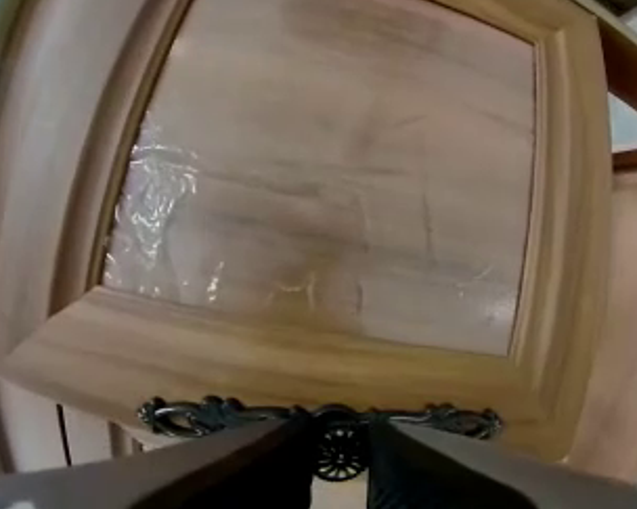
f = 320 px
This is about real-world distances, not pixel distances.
Between the point at column 340, row 156 and the point at column 174, row 118, the distance is 9.1 cm.
Measured in 3D, the distance from the wooden cabinet door at pixel column 342, row 160 to the point at column 506, row 292 is 11.4 cm.
From where the picture was taken, the wooden cabinet door at pixel column 342, row 160 is about 15.7 cm away.
In this image, the depth of the point at column 506, row 292 is roughly 15.6 cm.
